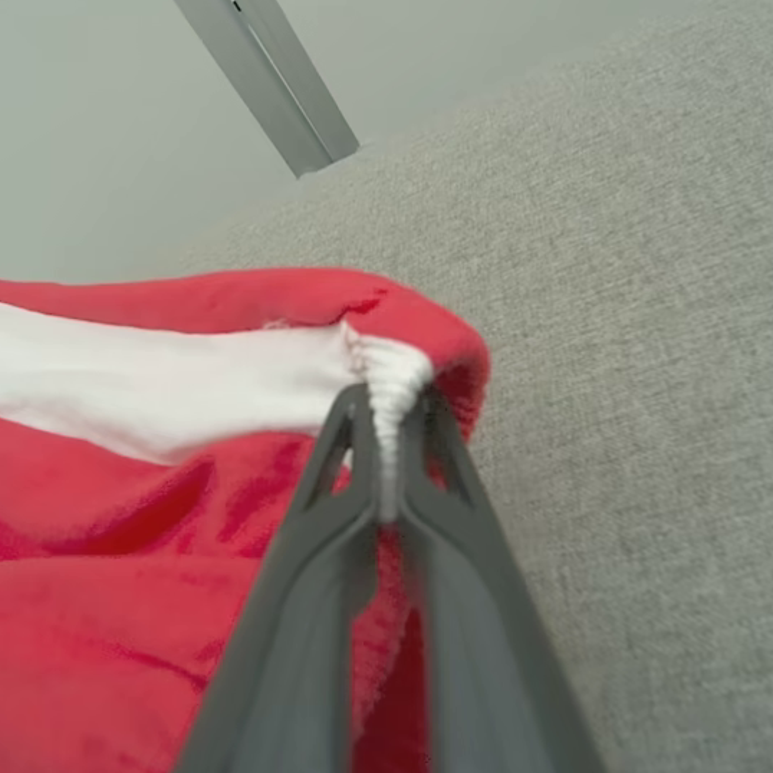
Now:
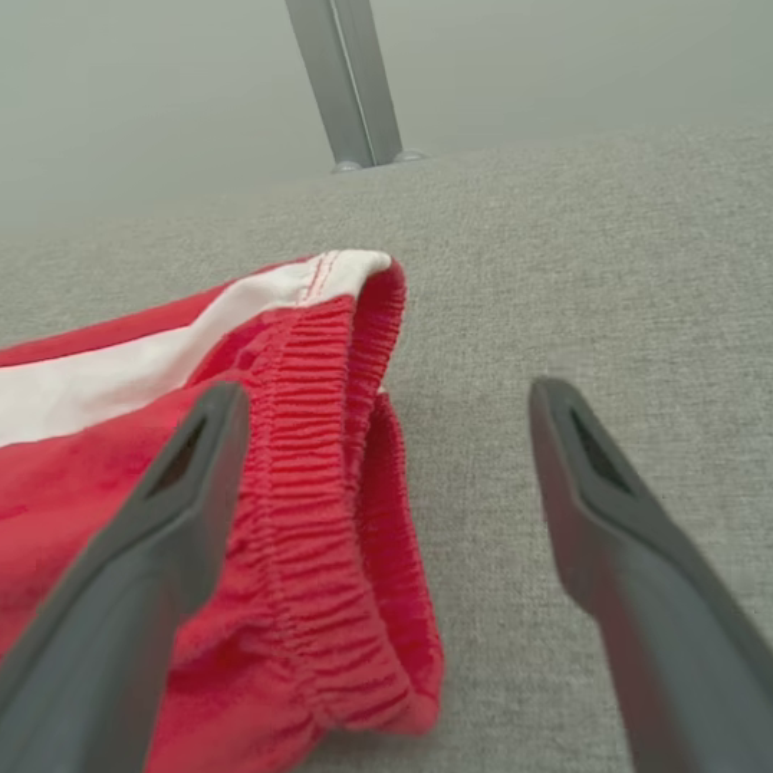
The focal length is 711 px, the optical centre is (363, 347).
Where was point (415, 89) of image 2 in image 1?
[354, 79]
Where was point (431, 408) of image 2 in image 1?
hidden
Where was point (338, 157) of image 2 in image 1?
[296, 169]
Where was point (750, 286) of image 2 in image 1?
[709, 213]
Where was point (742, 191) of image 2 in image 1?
[685, 95]
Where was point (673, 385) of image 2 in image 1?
[627, 373]
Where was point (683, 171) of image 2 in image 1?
[616, 90]
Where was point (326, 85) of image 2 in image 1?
[264, 102]
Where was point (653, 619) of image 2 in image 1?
on the gripper
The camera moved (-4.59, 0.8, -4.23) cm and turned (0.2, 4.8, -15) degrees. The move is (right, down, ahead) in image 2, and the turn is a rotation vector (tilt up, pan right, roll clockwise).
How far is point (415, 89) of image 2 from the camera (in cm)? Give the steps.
Match in image 1: (354, 79)
Lens distortion: small
With the camera's turn undone = (354, 79) rotated by (-0.2, -4.8, 15) degrees = (364, 81)
Shift in x = 364 - 415 = -51 px
Pixels from centre = 364 - 363 = 1 px
Depth = (focal length * move right - pixels from centre * move ahead) / shift = (711 * (-4.59) - 1 * (-4.23)) / (-51) = (-3263.49 - (-4.23)) / (-51) = -3259.26 / (-51) = 63.9 cm
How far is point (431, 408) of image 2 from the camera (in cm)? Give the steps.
Match in image 1: hidden, so can't triangulate
Depth ~ 21.2 cm
